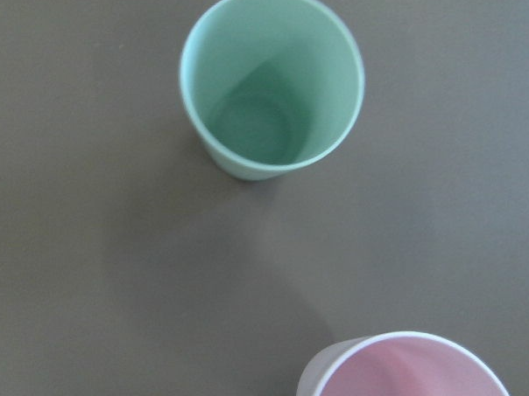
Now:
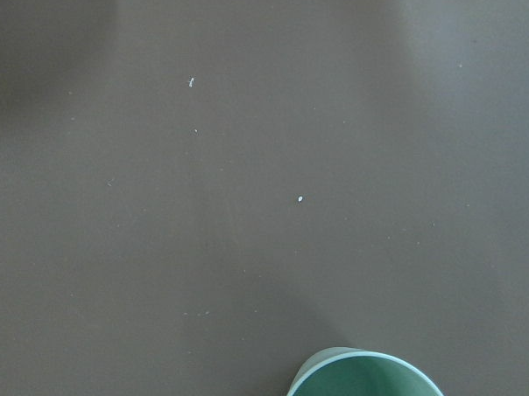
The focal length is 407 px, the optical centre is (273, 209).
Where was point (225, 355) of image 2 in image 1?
[130, 96]
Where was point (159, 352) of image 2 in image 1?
[58, 88]
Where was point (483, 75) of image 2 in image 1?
out of view
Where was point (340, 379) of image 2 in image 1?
[247, 125]
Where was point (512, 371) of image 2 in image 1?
[408, 130]
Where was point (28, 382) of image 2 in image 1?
out of view
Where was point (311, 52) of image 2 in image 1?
out of view
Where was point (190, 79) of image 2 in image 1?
out of view
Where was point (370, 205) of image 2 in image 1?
out of view
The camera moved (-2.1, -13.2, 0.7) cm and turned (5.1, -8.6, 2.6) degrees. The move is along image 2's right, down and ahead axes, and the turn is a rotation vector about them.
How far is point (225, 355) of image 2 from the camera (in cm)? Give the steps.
Same point in image 1: (130, 96)
Lens distortion: small
Corrected for the turn = (130, 96) rotated by (-5.1, 8.6, -2.6) degrees = (194, 143)
Shift in y = 143 - 355 = -212 px
Pixels from centre = 143 - 209 = -66 px
Depth = (focal length * move down - pixels from centre * move ahead) / shift = (407 * (-13.2) - (-66) * 0.7) / (-212) = (-5372.4 - (-46.2)) / (-212) = -5326.2 / (-212) = 25.1 cm
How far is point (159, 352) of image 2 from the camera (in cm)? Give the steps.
Same point in image 1: (58, 88)
Lens distortion: small
Corrected for the turn = (58, 88) rotated by (-5.1, 8.6, -2.6) degrees = (130, 141)
Shift in y = 141 - 352 = -211 px
Pixels from centre = 141 - 209 = -68 px
Depth = (focal length * move down - pixels from centre * move ahead) / shift = (407 * (-13.2) - (-68) * 0.7) / (-211) = (-5372.4 - (-47.6)) / (-211) = -5324.8 / (-211) = 25.2 cm
